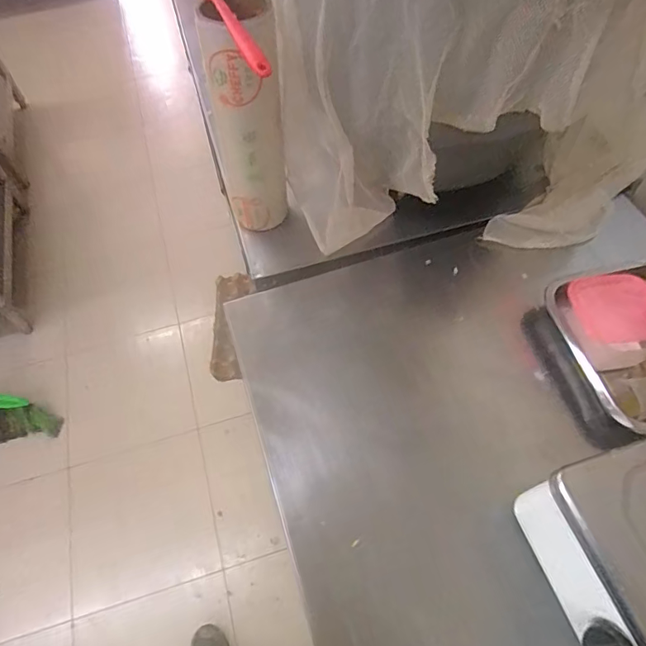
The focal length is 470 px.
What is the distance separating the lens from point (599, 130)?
0.646 meters

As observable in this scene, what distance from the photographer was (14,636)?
1.155 meters

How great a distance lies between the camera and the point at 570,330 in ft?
2.016

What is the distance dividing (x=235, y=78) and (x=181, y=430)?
3.901 feet

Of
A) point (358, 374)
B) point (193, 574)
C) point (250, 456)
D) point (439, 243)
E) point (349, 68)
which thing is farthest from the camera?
point (250, 456)

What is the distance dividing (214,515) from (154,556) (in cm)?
18.8

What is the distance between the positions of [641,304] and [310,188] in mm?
476

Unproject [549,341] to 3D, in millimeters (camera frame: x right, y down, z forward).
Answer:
(295, 23, 635)

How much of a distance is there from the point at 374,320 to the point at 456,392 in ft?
0.471

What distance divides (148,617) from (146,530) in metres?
0.216

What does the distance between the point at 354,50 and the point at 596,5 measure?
9.12 inches

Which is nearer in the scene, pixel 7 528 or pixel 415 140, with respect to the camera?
pixel 415 140

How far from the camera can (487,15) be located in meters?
0.443

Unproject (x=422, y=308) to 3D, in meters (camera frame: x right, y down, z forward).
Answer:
(0.140, -0.022, 0.676)

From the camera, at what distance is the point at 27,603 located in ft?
3.985

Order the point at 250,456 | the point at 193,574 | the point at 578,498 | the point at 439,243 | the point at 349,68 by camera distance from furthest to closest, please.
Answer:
the point at 250,456 → the point at 193,574 → the point at 439,243 → the point at 349,68 → the point at 578,498

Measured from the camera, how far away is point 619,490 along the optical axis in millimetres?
447

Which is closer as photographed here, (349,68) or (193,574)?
(349,68)

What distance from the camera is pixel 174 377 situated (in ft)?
5.186

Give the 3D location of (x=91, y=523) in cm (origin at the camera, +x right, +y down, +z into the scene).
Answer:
(-67.9, 58.3, 136.2)

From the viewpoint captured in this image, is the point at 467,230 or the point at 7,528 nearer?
the point at 467,230

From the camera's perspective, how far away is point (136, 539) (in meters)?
1.341

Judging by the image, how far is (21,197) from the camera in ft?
5.928
